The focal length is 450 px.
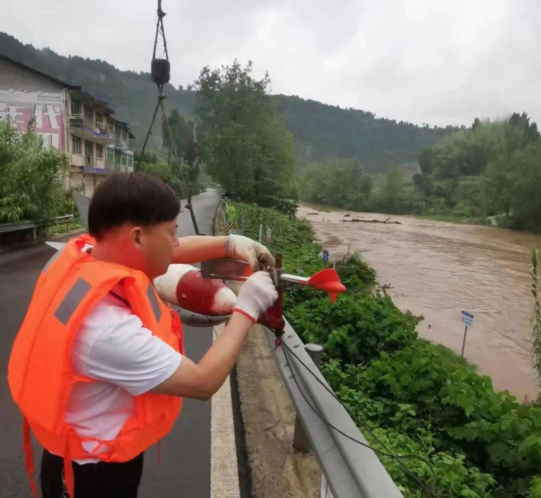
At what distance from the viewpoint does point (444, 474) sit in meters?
2.48

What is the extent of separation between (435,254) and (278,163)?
20597 mm

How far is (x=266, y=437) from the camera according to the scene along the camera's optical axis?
303cm

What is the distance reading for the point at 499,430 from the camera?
2.95 meters

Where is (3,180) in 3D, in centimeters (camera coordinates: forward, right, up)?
(1247, -739, 190)

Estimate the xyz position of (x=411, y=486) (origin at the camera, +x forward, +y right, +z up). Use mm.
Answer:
(2477, 778, -1308)

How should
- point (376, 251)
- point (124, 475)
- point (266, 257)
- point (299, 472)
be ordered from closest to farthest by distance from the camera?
1. point (124, 475)
2. point (266, 257)
3. point (299, 472)
4. point (376, 251)

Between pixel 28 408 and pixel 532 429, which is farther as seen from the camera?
pixel 532 429

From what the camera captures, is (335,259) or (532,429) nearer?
(532,429)

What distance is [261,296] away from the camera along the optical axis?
144cm

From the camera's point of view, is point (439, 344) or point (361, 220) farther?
point (361, 220)

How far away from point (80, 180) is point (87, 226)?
3028 centimetres

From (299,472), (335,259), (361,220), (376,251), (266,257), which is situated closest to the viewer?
(266,257)

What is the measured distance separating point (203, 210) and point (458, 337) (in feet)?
71.5

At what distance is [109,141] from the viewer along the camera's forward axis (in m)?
34.4

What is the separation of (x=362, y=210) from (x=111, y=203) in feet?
229

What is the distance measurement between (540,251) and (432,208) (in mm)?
36842

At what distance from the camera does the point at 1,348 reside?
16.6 feet

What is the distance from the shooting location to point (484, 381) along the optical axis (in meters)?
3.72

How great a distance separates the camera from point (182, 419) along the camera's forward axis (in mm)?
3643

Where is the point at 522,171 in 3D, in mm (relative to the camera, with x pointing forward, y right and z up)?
(38344, 21466, 6600)

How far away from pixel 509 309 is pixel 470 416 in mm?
10430

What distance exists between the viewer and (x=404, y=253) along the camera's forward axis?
22.3 m
